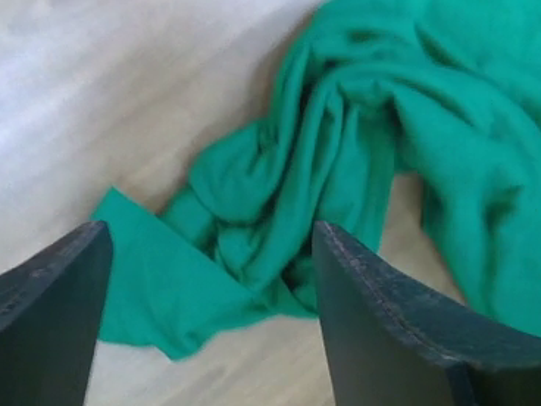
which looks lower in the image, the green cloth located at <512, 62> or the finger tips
the finger tips
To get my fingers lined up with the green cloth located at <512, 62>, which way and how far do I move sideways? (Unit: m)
right: 0.16
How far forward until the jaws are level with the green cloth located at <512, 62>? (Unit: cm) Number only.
17
